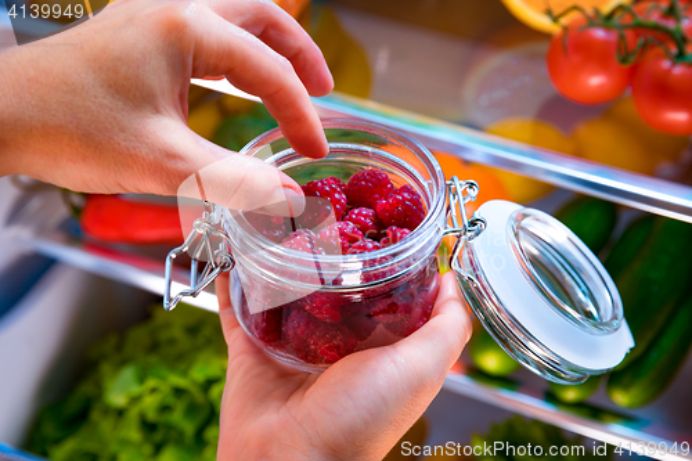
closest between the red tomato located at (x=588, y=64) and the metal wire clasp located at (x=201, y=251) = metal wire clasp
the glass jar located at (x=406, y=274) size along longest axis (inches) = 7
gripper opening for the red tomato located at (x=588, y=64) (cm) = 5
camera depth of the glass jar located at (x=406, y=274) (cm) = 27
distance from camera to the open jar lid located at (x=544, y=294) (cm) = 28
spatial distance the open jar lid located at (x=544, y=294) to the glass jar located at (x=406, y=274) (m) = 0.06
